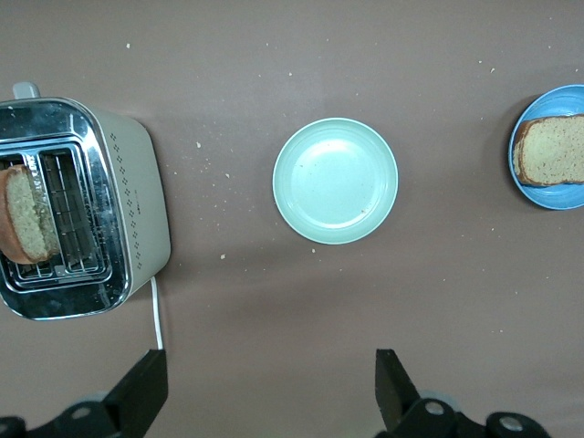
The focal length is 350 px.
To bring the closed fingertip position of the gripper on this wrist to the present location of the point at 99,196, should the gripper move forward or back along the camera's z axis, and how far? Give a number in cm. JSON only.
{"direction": "forward", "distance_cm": 22.2}

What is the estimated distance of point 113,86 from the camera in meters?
0.537

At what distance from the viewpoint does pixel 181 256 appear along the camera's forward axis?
1.921 ft

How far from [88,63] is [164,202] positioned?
23.6cm

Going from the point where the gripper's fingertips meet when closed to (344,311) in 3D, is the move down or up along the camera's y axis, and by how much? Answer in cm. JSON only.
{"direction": "down", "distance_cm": 9.2}

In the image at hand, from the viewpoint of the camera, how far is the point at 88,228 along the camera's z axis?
419 millimetres

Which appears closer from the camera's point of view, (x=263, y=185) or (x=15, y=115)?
(x=15, y=115)

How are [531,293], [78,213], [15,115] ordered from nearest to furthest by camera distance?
[15,115] < [78,213] < [531,293]

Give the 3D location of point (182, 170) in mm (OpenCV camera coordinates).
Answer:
(-179, -84, 563)

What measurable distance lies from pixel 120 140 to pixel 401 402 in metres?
0.429

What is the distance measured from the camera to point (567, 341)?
0.648m

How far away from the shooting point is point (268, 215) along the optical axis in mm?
582

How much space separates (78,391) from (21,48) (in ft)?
1.852

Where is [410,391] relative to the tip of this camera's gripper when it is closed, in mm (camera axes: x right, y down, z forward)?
(48, -7, -49)

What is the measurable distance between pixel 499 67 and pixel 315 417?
68.1 cm

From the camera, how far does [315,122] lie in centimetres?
53.7

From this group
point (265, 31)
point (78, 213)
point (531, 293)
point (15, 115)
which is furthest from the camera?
point (531, 293)

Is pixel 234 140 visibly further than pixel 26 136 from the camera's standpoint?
Yes

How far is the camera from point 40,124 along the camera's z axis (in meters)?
0.369

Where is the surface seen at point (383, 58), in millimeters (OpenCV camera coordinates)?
(139, -257, 551)

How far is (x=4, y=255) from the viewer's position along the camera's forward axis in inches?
15.39

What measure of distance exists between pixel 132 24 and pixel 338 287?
52.5cm

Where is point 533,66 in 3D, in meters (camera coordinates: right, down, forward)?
(0.385, -0.253, 0.565)

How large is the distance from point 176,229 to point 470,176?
1.626ft

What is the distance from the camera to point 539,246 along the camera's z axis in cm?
61.5

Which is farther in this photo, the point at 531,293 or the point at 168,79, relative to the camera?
the point at 531,293

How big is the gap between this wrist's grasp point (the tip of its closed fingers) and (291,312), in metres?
0.457
